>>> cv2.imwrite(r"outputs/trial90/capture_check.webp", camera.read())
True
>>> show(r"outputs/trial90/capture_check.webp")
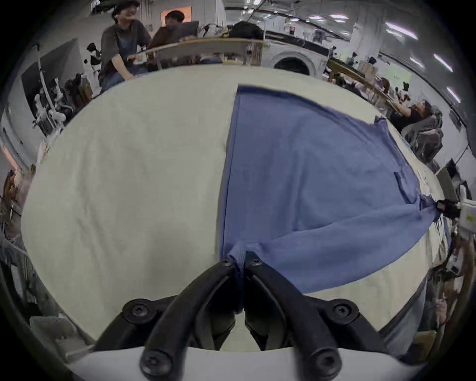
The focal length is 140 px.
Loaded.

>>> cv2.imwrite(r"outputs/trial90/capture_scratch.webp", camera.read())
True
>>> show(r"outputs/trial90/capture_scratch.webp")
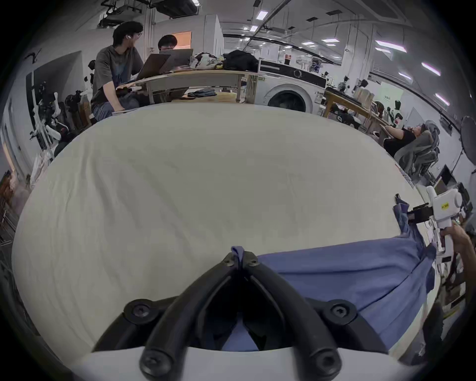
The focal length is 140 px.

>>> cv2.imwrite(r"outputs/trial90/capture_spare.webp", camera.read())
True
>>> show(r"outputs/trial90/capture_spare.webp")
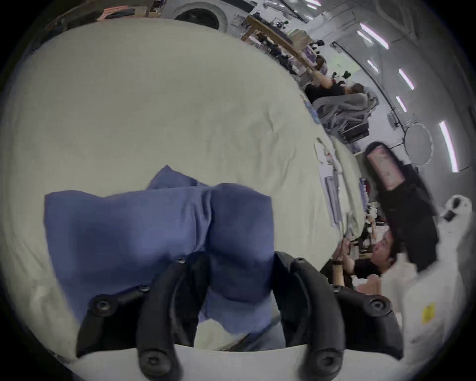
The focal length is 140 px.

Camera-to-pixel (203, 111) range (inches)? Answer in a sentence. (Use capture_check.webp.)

From where the picture was taken, pixel (203, 111) is about 9.7 in away.

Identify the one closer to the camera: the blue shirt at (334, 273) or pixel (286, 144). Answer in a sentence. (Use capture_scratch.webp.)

In the comparison between the blue shirt at (334, 273) and pixel (286, 144), the closer to the camera is the blue shirt at (334, 273).

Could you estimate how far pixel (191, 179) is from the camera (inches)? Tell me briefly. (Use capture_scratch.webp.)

Pixel (191, 179) sits 9.4 in from the camera.

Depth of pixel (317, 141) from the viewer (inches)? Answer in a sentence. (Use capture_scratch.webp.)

From where the picture was taken, pixel (317, 141) is about 16.9 in away.

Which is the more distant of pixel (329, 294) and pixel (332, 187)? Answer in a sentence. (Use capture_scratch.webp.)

Of the two, pixel (329, 294) and pixel (332, 187), the farther is pixel (332, 187).

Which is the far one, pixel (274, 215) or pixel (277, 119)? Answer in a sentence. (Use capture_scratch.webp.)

Of pixel (274, 215) and pixel (277, 119), the more distant from the viewpoint is pixel (277, 119).

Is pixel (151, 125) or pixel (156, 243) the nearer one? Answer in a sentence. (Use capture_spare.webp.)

Of pixel (151, 125) and pixel (156, 243), the camera is closer to pixel (156, 243).

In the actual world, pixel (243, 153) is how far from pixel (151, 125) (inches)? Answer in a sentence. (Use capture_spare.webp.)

The direct distance between pixel (243, 153) and pixel (151, 125) works out to 5.9 in.

